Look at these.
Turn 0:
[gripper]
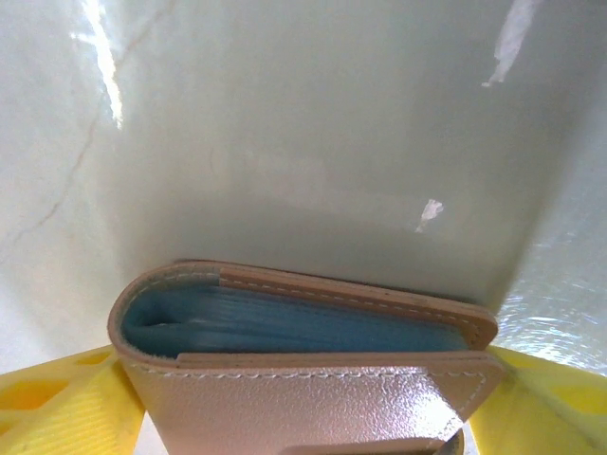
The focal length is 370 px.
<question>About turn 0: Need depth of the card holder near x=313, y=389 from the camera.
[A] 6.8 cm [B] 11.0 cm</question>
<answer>[A]</answer>
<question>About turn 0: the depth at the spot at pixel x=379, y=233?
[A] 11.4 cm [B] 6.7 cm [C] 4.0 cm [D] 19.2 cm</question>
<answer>[B]</answer>
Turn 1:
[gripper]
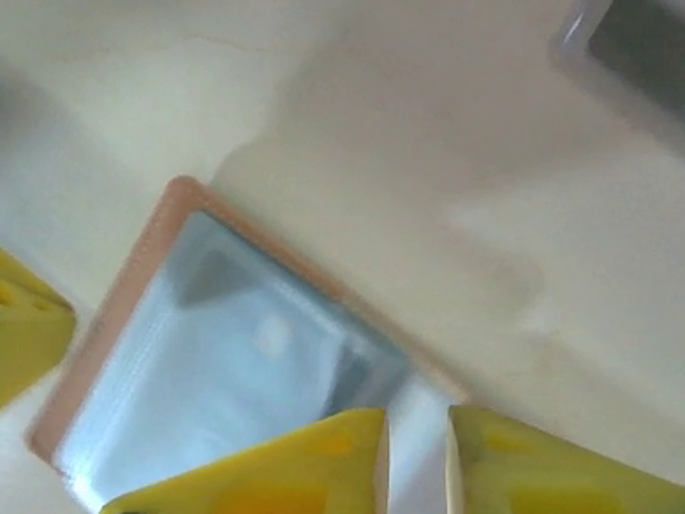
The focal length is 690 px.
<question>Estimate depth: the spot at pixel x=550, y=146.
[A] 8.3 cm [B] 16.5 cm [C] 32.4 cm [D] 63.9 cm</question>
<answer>[B]</answer>
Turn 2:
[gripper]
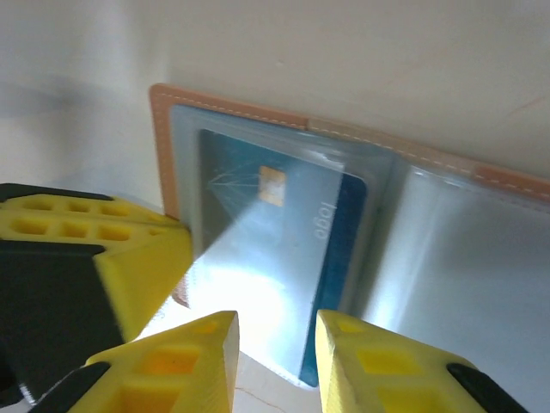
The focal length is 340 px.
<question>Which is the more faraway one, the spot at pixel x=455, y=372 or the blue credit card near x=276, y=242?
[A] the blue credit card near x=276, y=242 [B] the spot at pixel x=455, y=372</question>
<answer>[A]</answer>
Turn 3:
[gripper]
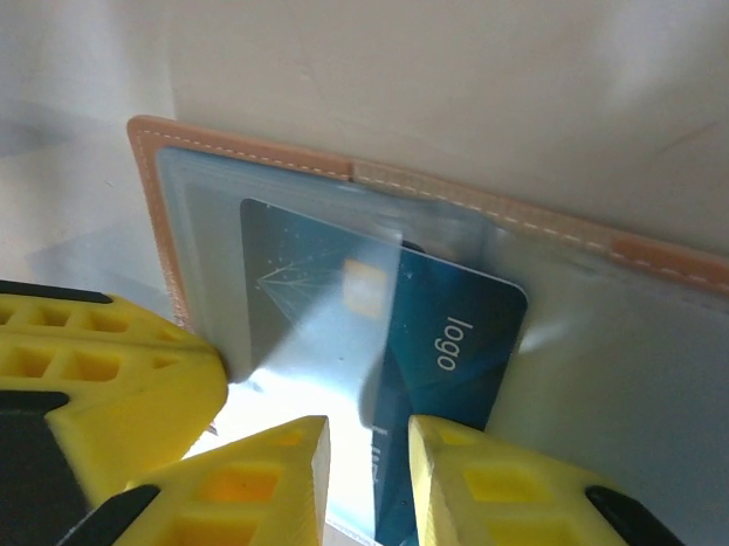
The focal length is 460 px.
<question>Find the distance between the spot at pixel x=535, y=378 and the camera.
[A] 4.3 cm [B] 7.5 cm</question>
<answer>[B]</answer>
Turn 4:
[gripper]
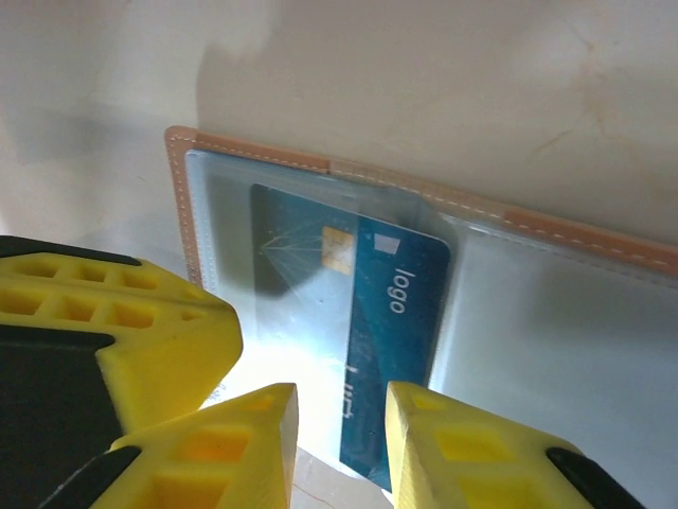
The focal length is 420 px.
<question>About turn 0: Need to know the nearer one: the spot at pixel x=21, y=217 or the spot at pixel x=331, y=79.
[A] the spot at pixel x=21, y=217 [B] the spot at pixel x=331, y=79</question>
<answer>[B]</answer>
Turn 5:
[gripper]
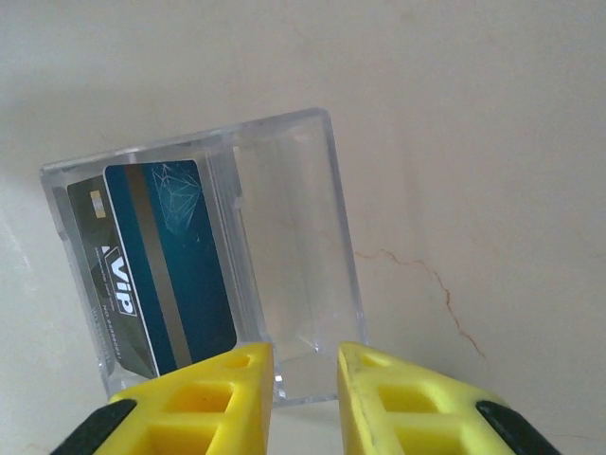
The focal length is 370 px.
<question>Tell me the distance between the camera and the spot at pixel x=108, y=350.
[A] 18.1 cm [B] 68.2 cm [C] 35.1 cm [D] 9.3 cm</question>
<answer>[A]</answer>
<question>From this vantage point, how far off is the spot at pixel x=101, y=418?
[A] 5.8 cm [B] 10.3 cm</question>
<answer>[A]</answer>
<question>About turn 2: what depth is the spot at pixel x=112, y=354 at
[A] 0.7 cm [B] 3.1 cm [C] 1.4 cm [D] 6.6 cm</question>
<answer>[D]</answer>
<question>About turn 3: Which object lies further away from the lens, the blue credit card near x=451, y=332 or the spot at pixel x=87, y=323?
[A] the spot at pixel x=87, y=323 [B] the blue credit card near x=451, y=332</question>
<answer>[A]</answer>
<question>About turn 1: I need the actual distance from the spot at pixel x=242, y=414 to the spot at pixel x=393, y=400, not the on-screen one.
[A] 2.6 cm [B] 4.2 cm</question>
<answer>[B]</answer>
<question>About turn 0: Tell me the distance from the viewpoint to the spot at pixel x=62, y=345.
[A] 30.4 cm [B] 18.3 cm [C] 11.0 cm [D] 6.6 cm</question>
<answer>[C]</answer>
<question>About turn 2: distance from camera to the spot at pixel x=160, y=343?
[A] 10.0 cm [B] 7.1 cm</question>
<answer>[B]</answer>
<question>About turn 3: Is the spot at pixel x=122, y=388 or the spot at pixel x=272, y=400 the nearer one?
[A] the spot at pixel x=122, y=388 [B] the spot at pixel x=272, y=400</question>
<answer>[A]</answer>
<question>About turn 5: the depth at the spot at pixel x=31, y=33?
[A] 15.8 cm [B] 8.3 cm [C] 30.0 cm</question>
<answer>[A]</answer>
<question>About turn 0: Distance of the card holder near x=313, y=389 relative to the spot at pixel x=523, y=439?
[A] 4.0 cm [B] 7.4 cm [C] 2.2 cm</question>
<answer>[A]</answer>
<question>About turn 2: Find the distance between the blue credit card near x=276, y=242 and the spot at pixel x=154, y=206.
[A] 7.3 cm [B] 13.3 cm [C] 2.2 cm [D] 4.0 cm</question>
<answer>[A]</answer>
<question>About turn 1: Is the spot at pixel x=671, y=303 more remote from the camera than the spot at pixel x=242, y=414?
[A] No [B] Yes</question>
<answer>[A]</answer>
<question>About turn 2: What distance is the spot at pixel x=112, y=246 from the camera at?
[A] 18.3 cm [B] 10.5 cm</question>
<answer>[B]</answer>
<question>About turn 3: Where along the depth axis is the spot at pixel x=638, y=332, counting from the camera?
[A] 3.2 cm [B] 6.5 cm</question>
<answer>[B]</answer>
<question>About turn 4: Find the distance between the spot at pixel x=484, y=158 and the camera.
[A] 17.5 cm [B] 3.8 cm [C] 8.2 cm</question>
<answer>[C]</answer>
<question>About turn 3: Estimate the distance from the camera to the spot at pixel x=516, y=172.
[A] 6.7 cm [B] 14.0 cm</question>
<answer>[A]</answer>
